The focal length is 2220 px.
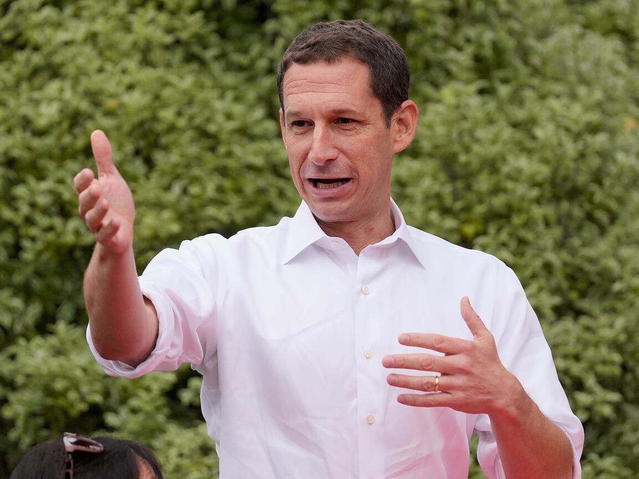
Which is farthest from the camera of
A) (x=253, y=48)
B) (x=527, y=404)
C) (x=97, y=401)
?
(x=253, y=48)

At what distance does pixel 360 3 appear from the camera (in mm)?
10440

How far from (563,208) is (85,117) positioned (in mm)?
2157

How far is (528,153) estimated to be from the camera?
10.0 meters

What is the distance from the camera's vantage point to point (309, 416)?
539cm

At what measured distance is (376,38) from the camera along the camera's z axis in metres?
5.84

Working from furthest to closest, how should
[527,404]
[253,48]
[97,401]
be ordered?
[253,48] → [97,401] → [527,404]

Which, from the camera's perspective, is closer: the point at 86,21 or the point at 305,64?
the point at 305,64

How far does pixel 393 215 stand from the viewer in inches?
239

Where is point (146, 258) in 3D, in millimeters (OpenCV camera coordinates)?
(-744, 84, 9578)

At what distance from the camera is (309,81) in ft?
18.6

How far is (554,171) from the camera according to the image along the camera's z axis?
9.91m

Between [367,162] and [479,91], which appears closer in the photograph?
[367,162]

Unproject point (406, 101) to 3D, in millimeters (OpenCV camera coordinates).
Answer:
(237, -376, 6041)

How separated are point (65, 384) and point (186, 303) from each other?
12.0 ft

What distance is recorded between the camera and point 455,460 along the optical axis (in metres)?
5.65

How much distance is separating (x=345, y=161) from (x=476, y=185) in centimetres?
409

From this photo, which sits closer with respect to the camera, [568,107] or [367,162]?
[367,162]

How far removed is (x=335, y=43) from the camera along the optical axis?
18.8 feet

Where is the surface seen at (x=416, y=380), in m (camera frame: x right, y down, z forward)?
(0.21, 0.30, 4.76)

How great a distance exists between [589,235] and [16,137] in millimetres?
2566

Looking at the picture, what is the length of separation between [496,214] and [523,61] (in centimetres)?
148

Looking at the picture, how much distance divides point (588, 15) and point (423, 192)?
334cm
